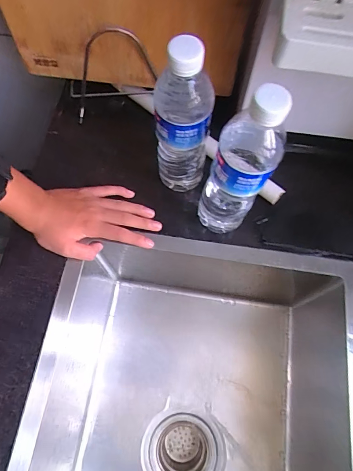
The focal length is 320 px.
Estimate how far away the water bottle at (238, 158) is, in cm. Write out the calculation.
Edges: (271, 83), (223, 233)
Physical size ≈ 17.7 cm
Size in pixels = √((271 − 223)² + (233 − 83)²) = 157 px
Depth = focal length × physical size / size in pixels = 320 × 17.7 / 157 = 36.1 cm
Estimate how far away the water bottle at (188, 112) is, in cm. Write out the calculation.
Edges: (184, 34), (184, 192)
Physical size ≈ 18.6 cm
Size in pixels = 192 − 34 = 158 px
Depth = focal length × physical size / size in pixels = 320 × 18.6 / 158 = 37.7 cm
